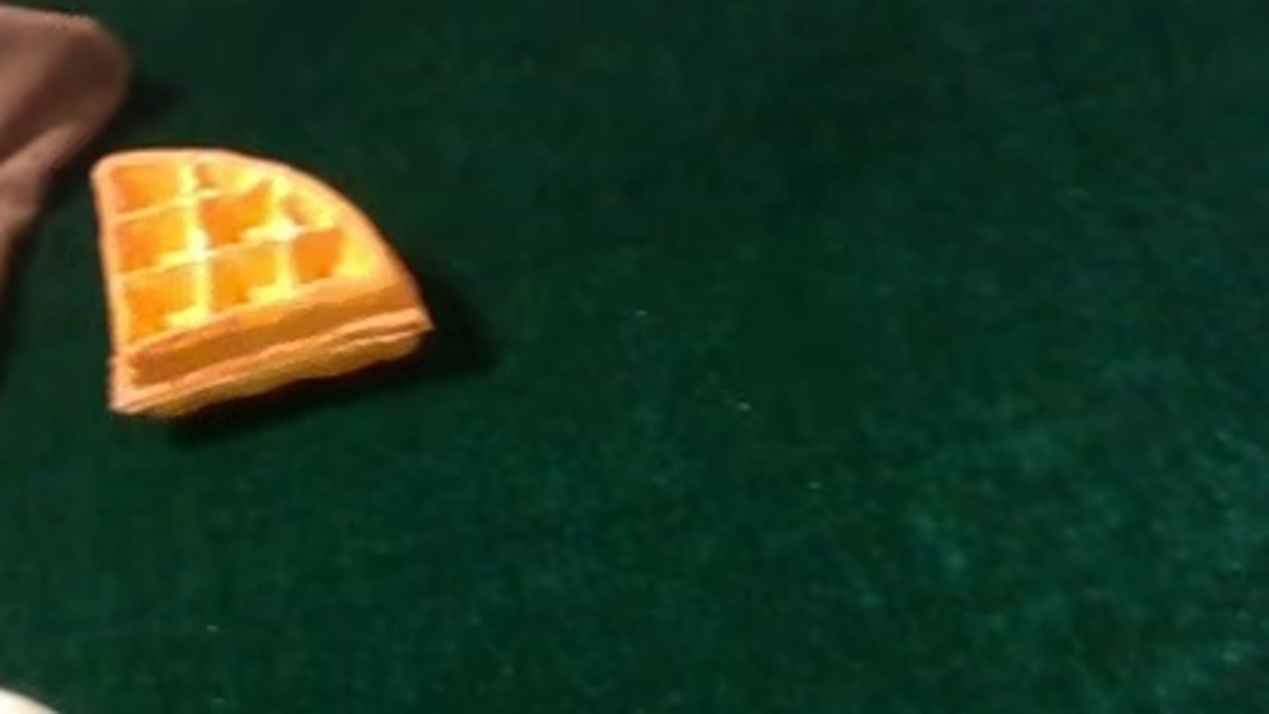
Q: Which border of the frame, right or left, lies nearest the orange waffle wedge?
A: left
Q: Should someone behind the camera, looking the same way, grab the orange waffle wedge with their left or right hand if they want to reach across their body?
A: right
